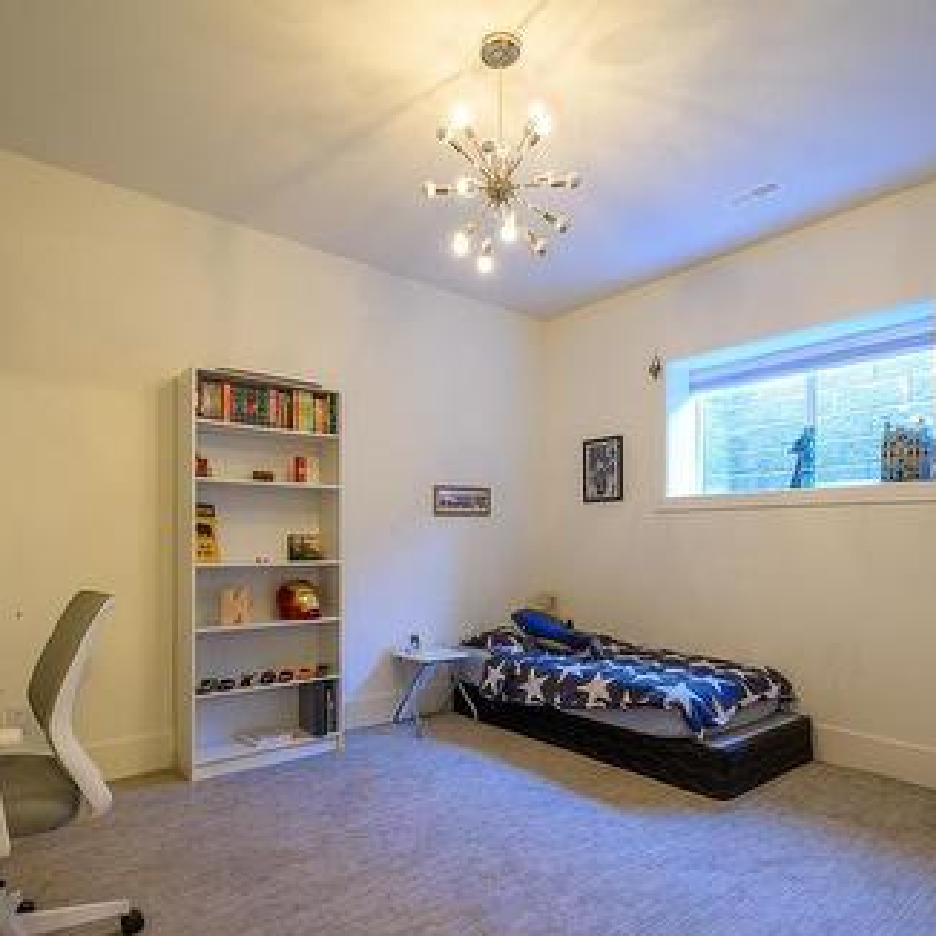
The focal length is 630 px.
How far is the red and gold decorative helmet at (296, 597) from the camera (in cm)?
349.6
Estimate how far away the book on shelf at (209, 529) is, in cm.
321.3
